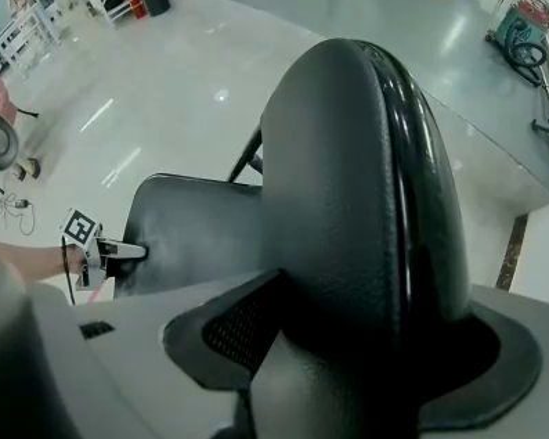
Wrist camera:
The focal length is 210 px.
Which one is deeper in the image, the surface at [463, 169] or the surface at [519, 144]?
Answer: The surface at [463, 169] is the farther one.
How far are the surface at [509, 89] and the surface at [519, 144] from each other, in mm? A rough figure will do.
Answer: Roughly 438 mm.
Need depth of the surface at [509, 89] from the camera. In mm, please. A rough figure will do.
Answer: I'd estimate 493 mm.
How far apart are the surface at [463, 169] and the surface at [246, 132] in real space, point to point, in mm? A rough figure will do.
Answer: Approximately 1091 mm.
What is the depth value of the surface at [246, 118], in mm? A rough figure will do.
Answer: About 993 mm.
